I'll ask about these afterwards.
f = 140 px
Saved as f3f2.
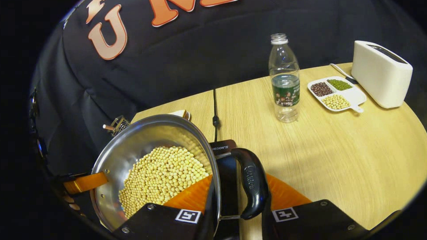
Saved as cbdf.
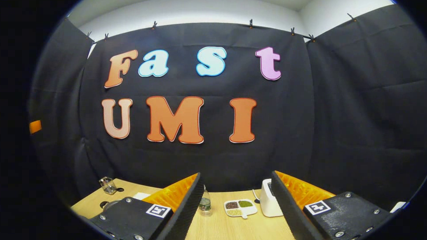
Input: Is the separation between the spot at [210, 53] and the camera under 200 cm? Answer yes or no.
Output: yes
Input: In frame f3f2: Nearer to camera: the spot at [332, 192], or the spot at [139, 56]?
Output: the spot at [332, 192]
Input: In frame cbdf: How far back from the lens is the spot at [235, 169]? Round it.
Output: about 87 cm
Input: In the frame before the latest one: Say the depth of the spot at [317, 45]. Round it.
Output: about 42 cm
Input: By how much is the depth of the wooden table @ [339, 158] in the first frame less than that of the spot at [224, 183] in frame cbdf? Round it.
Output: 69 cm
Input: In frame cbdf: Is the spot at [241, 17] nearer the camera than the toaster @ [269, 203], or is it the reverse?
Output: the toaster @ [269, 203]
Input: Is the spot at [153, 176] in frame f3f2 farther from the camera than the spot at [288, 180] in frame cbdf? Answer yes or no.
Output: yes
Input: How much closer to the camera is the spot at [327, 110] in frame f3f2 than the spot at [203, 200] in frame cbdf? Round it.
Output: 24 cm
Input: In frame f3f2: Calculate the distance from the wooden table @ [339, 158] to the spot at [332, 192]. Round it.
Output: about 8 cm
